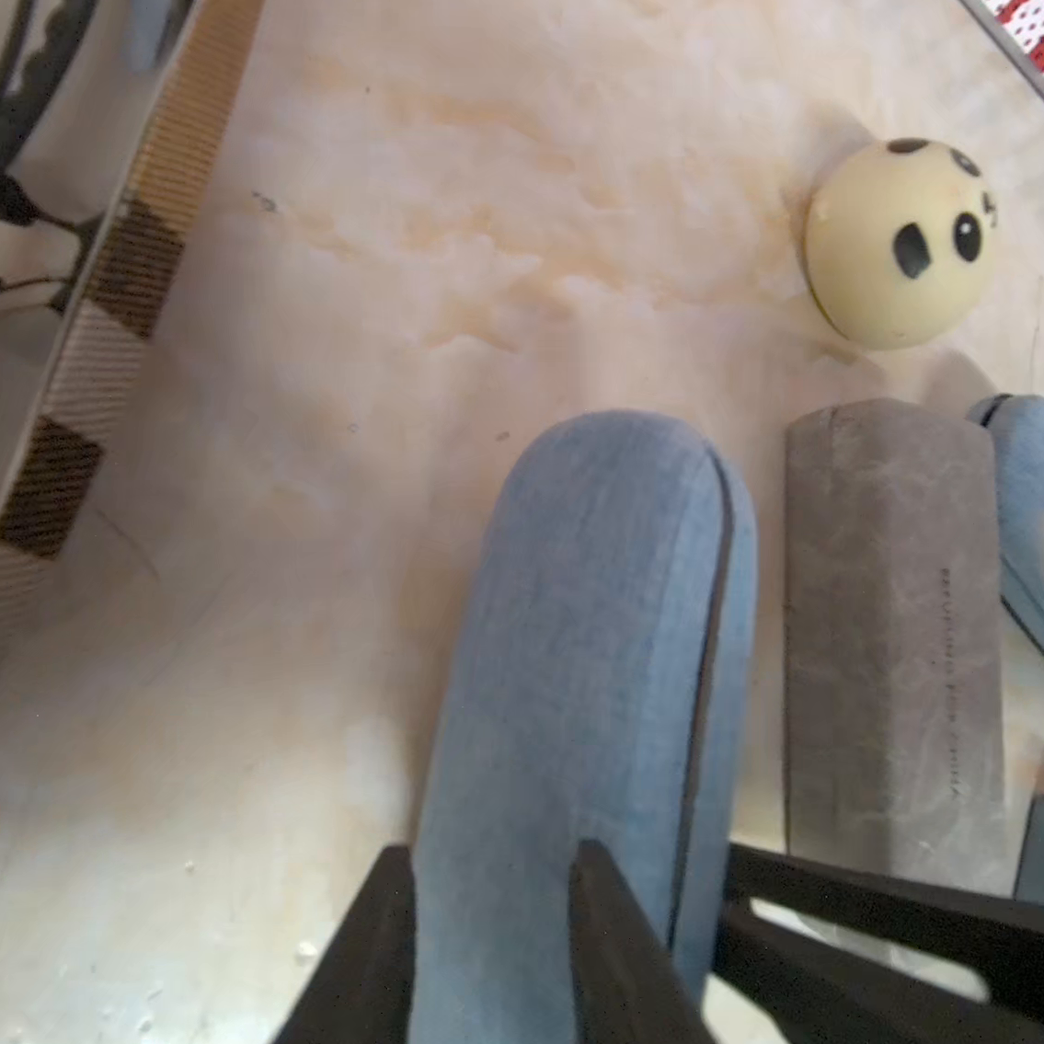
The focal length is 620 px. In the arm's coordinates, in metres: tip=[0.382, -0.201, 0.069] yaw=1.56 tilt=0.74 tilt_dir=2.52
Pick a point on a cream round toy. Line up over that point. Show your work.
Cream round toy: pixel (899, 230)
Going straight down, the gripper lands at: (373, 782)
Gap right in the image ≈ 0.161 m
Gap up in the image ≈ 0.153 m
Image right, in the arm's axes = (cos(yaw), sin(yaw)) = (cos(1.56), sin(1.56)) = (0.011, 1.000)
Image up, in the arm's axes = (-sin(yaw), cos(yaw)) = (-1.000, 0.011)
Move = gap right × image right + gap up × image up = 0.161 × (0.011, 1.000) + 0.153 × (-1.000, 0.011) = (-0.151, 0.163) m
New position = tip + move = (0.382, -0.201) + (-0.151, 0.163) = (0.231, -0.038) m
Distance to move = √((-0.151)² + 0.163²) = 0.222 m
Lined up to begin with (within 0.02 m)? 0.222 ≥ 0.02, so no
